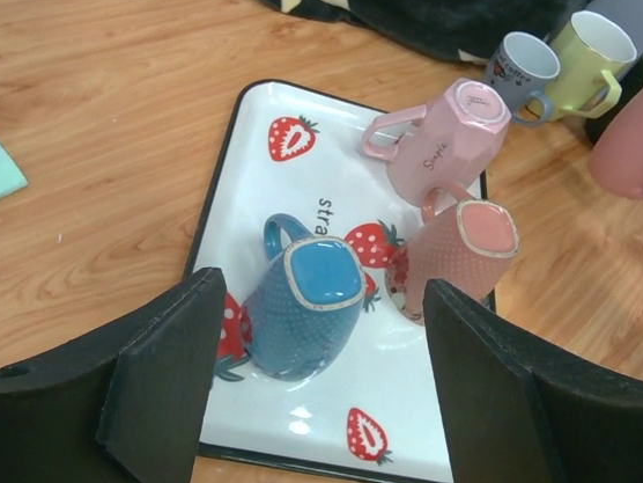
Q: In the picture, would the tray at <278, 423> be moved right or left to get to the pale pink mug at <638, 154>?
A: Right.
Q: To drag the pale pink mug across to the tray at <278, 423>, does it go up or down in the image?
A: Down.
